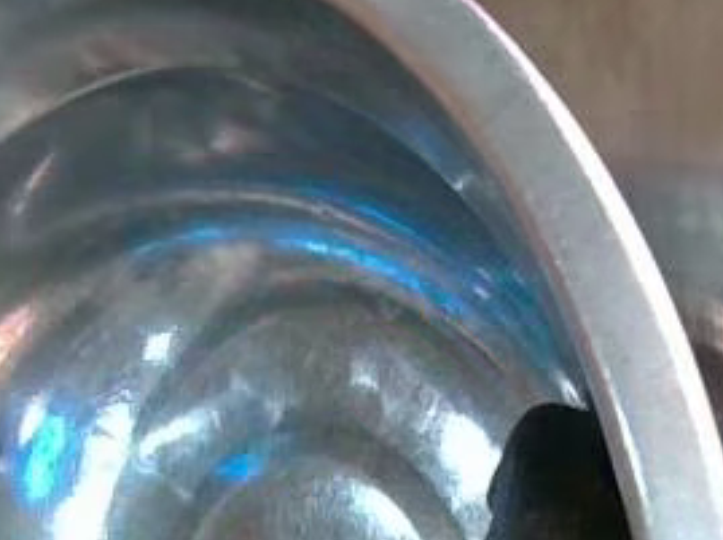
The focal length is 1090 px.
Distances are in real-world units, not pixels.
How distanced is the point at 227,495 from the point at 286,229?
0.117 ft

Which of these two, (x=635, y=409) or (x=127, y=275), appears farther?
(x=127, y=275)

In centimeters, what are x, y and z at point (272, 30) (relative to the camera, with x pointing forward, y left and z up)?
(11.0, 0.8, 2.3)

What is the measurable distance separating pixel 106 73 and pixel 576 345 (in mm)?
78

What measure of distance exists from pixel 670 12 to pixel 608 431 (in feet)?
0.670

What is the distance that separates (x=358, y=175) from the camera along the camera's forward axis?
0.119m

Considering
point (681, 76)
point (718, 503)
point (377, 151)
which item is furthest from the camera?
point (681, 76)

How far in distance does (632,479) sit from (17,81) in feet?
0.305

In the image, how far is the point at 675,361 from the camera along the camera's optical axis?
6.3 centimetres

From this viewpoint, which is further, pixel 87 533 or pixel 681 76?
pixel 681 76

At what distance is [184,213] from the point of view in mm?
140

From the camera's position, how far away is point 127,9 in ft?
0.383

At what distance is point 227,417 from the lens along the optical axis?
0.143 meters

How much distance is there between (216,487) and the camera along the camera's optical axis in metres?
0.143

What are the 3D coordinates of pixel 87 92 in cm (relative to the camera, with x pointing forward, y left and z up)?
(13.1, 3.0, 2.0)

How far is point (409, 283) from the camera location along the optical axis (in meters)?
0.123

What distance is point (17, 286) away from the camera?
149 mm

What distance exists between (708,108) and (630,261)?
166mm

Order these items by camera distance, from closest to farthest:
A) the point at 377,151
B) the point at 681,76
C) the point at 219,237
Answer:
the point at 377,151 < the point at 219,237 < the point at 681,76

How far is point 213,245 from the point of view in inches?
5.55

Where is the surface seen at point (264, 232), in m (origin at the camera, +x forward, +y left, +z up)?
(0.136, 0.011, 0.004)

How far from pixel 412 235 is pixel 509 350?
1.6cm

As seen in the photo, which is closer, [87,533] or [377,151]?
[377,151]
